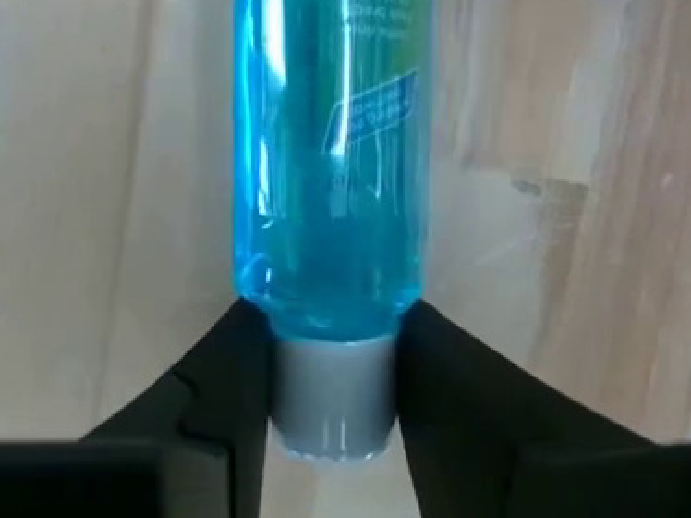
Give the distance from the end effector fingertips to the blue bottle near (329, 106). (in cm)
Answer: 4.2 cm
